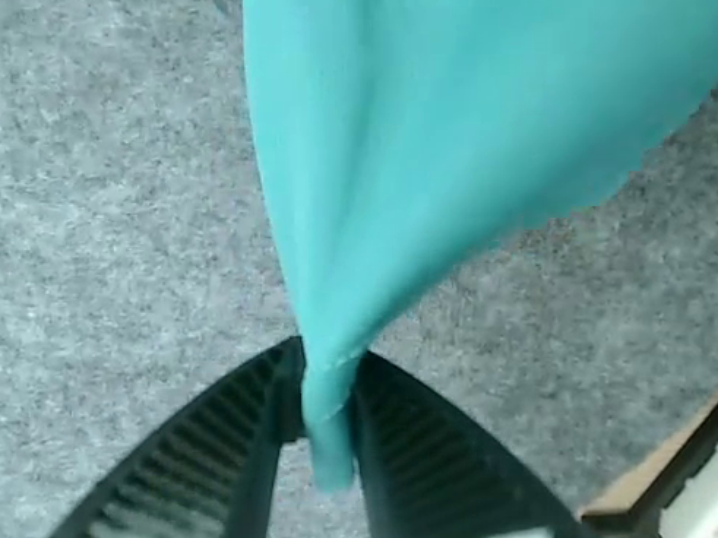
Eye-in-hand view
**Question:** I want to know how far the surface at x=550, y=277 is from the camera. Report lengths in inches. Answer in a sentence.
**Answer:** Along the camera's viewing axis, the surface at x=550, y=277 is 7.4 inches out.

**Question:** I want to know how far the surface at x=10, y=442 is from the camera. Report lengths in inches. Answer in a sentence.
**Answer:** Along the camera's viewing axis, the surface at x=10, y=442 is 8.5 inches out.

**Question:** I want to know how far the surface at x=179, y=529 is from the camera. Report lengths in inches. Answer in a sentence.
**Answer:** Along the camera's viewing axis, the surface at x=179, y=529 is 3.3 inches out.

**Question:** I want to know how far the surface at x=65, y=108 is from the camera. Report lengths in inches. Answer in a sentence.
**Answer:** Along the camera's viewing axis, the surface at x=65, y=108 is 6.8 inches out.

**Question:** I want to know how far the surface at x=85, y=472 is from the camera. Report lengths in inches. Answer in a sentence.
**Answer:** Along the camera's viewing axis, the surface at x=85, y=472 is 8.7 inches out.

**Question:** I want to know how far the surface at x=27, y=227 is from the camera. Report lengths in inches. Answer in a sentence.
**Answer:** Along the camera's viewing axis, the surface at x=27, y=227 is 7.3 inches out.

